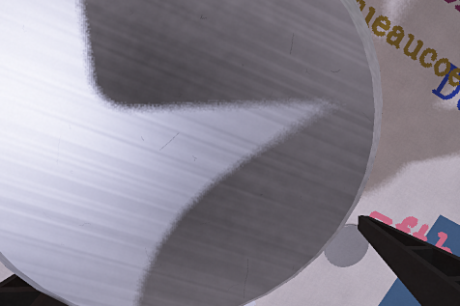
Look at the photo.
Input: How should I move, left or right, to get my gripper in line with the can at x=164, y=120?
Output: Left, that's it.
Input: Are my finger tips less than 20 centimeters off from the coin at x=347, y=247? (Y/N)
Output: Y
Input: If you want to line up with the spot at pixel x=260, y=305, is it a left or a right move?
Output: Right, that's it.
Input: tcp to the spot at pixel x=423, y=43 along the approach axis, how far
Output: 2.0 inches forward.
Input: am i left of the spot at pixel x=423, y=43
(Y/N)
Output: Y
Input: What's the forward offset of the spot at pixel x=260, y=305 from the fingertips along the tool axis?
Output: About 2.0 inches along the axis.
